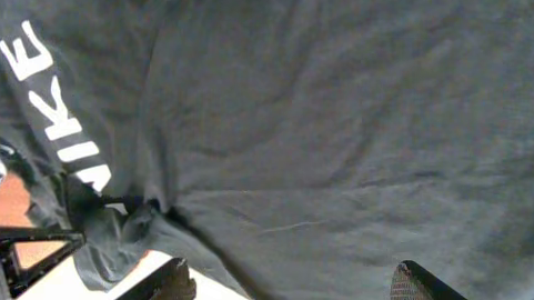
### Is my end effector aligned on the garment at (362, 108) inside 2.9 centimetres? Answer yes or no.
No.

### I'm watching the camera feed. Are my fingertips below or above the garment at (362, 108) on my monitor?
Below.

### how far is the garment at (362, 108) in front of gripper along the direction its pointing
15.4 centimetres.

